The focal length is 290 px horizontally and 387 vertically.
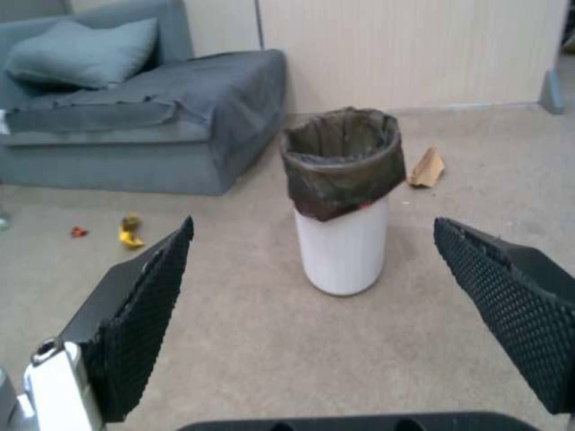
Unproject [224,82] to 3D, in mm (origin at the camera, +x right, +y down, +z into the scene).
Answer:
(-227, -381, 1078)

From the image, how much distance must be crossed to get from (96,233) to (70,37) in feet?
3.027

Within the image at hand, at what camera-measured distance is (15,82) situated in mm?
1468

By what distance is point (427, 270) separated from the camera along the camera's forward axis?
0.679 meters

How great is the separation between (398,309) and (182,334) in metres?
0.463

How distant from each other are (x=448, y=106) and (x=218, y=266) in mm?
1321

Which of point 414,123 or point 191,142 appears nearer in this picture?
point 191,142

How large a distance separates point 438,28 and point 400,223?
37.27 inches

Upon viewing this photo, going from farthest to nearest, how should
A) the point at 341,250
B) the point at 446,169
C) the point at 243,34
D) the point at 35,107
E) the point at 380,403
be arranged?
1. the point at 243,34
2. the point at 35,107
3. the point at 446,169
4. the point at 341,250
5. the point at 380,403

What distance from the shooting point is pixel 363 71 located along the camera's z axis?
1532 mm

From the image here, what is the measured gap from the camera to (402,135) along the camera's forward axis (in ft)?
4.223

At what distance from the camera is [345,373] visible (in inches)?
20.75

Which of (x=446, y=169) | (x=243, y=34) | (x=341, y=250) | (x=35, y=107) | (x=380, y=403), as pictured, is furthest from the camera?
(x=243, y=34)

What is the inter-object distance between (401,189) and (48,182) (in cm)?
160.3

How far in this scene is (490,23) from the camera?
4.256ft

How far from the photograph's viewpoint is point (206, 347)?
0.609 metres

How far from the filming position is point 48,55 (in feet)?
4.464

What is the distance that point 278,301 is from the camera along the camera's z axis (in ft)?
2.224

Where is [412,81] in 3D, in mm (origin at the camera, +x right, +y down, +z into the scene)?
(636, -529, 1485)

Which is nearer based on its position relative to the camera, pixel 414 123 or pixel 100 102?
pixel 100 102

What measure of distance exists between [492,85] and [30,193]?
2.240 metres

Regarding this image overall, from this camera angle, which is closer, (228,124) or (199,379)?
(199,379)

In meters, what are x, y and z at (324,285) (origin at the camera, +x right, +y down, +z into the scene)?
(0.085, 0.110, 0.668)
